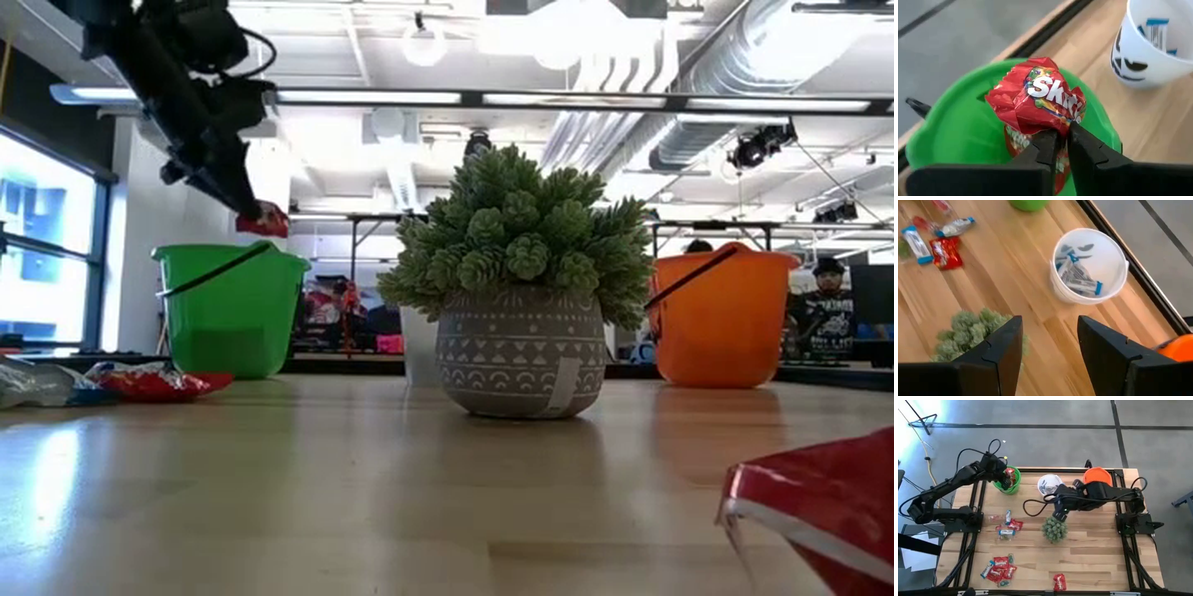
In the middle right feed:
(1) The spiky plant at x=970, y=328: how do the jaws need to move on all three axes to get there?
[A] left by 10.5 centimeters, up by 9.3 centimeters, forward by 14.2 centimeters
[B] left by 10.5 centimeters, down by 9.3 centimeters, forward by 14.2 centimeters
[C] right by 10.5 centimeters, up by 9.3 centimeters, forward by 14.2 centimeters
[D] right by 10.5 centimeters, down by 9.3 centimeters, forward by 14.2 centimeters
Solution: B
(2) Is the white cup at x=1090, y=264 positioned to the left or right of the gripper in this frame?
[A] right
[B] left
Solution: A
